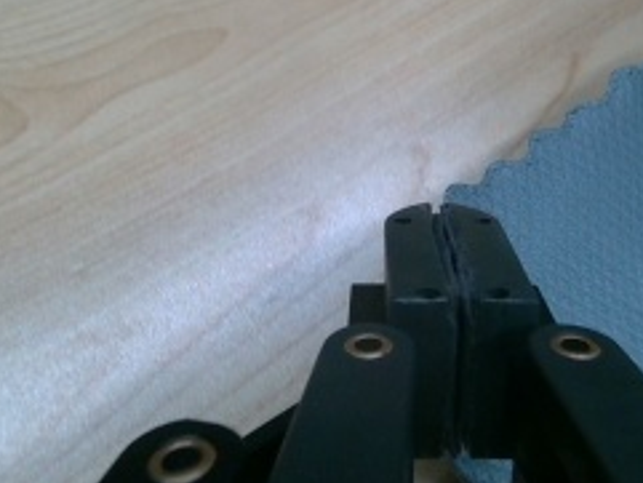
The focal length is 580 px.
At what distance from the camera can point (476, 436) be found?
75mm

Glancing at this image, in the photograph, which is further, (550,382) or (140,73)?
(140,73)

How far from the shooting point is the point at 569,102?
0.518 feet

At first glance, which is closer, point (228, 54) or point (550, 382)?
point (550, 382)

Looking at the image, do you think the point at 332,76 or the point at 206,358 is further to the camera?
the point at 332,76

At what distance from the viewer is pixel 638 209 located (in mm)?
126

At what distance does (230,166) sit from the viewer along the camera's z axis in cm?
13.7

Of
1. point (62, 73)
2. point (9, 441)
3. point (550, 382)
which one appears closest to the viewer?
point (550, 382)

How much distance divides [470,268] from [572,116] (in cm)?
6.8

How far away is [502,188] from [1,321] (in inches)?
4.06

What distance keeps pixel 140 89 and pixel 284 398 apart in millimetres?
82

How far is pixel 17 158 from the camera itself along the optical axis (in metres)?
0.133

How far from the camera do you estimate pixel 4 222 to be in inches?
4.95

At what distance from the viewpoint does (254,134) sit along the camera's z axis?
14.2 cm

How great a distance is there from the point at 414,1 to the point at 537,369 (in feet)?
0.449

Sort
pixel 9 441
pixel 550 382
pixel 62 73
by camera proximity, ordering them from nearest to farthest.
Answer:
pixel 550 382, pixel 9 441, pixel 62 73

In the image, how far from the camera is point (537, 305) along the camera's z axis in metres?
0.073

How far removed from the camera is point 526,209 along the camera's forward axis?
12.0 cm

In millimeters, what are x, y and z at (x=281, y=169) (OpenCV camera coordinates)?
(-9, -17, 138)

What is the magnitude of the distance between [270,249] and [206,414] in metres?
0.036

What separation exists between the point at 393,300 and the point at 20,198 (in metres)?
0.090

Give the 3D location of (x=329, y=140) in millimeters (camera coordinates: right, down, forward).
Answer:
(2, -25, 144)

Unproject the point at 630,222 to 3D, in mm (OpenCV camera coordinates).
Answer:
(71, -4, 125)
